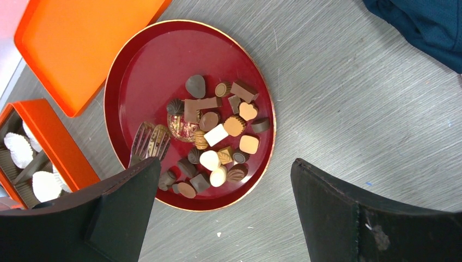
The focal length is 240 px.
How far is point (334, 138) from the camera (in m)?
0.32
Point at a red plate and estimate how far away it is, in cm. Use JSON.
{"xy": [178, 49], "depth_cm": 36.3}
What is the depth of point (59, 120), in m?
0.50
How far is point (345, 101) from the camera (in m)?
0.30
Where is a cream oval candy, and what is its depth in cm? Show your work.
Position in the image: (209, 159)
Edges: (203, 153), (218, 167)
Apparent span = √((218 - 203)² + (167 - 153)²) = 21 px
True span ≈ 3.3 cm
Distance = focal length × true span / apparent span = 240 × 3.3 / 21 = 37.7 cm
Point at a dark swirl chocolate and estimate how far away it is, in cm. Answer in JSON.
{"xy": [175, 106], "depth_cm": 37.4}
